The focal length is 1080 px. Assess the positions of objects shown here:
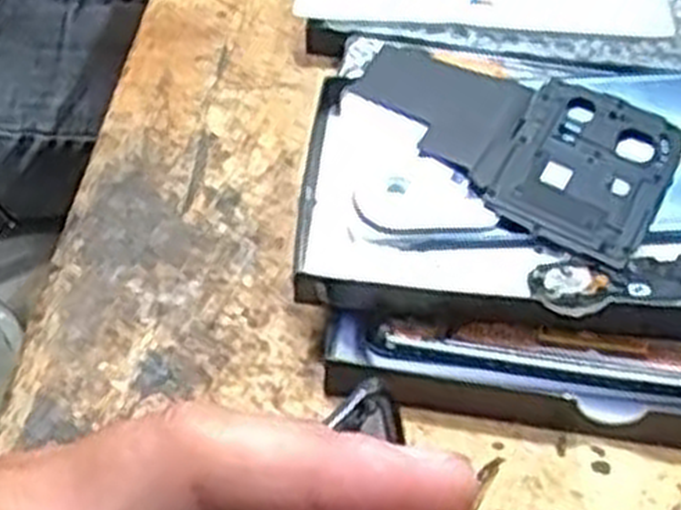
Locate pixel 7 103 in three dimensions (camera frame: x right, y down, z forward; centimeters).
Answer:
(-23.0, -10.5, 72.4)

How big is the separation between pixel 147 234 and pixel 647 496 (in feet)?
0.635

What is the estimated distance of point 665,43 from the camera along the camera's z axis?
1.547ft

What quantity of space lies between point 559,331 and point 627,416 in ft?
0.104

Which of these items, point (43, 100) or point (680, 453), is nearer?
point (680, 453)

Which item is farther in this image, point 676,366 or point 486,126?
point 486,126

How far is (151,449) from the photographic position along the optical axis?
0.658 feet

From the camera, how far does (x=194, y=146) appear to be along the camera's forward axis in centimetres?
45.3

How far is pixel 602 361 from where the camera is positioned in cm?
35.0

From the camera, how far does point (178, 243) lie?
0.406 meters

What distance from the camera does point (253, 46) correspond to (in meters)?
0.513

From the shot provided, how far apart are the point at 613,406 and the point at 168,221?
6.89 inches

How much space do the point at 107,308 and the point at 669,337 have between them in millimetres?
184

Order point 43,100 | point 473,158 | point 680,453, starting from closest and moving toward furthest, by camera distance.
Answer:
point 680,453 → point 473,158 → point 43,100

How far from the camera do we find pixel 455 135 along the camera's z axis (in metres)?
0.389

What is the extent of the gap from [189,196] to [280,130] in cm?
5.6

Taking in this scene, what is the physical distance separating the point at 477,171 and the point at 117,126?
0.545ft

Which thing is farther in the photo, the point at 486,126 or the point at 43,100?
the point at 43,100

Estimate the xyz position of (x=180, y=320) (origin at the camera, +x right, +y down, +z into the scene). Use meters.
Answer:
(-0.056, 0.023, 0.378)

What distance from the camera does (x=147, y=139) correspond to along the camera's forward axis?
0.456 m

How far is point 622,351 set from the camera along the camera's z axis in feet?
1.153

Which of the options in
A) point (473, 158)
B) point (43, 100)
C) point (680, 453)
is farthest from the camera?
point (43, 100)

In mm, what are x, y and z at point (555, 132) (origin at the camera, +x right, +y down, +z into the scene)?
(74, -43, 392)
